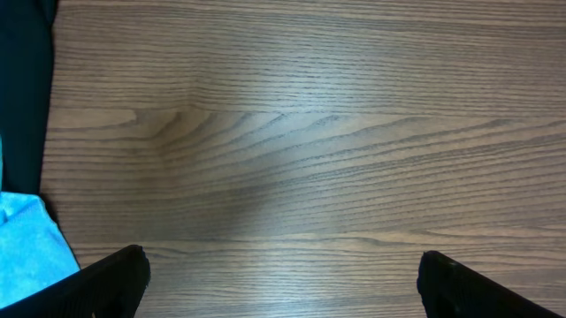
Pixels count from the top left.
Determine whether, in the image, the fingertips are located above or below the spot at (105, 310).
above

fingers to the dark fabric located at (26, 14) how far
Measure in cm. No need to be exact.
27

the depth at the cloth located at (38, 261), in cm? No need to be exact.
25

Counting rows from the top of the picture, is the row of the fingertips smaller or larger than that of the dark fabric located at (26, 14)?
larger

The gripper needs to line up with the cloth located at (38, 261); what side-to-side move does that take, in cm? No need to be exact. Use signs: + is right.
-22

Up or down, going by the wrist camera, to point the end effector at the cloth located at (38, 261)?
down

